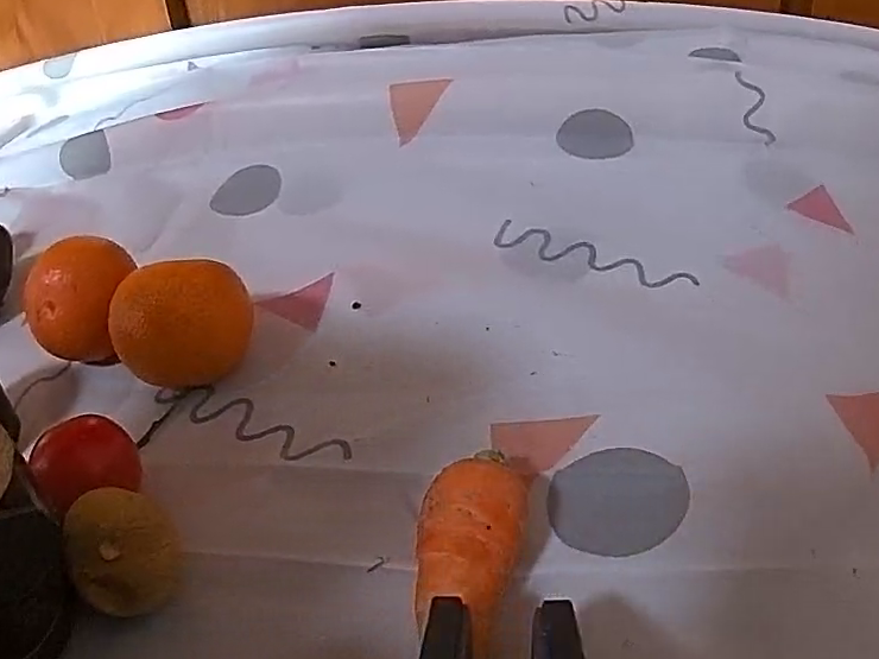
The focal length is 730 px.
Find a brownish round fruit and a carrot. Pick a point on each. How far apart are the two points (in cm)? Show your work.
Brownish round fruit: pixel (122, 551), depth ~ 12.9 cm
Carrot: pixel (473, 531), depth ~ 14.0 cm
Offset in the image plane ~ 6.9 cm
Depth offset = 14.0 - 12.9 = 1.1 cm
Straight-line distance = sqrt(offset in the image plane**2 + depth offset**2) = sqrt(6.9**2 + 1.1**2) = 7.0 cm
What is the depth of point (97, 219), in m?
0.27
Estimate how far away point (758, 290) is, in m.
0.21
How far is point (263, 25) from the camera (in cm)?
37.7
